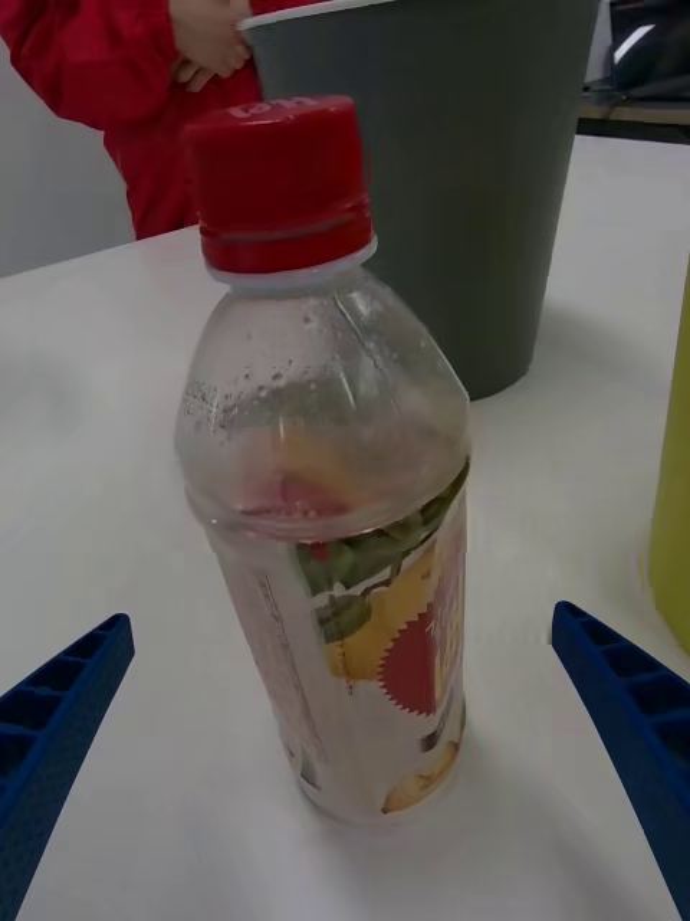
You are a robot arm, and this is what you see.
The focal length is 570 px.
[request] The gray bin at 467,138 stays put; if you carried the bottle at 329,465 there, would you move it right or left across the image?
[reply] right
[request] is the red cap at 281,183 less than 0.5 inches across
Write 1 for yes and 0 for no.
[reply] 0
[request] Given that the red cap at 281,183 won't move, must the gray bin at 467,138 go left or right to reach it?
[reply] left
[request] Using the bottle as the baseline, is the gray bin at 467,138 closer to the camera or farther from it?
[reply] farther
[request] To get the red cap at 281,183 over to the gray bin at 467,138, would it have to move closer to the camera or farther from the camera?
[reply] farther
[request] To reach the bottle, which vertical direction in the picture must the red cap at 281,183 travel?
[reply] down
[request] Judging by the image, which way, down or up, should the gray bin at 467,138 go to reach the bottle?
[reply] down
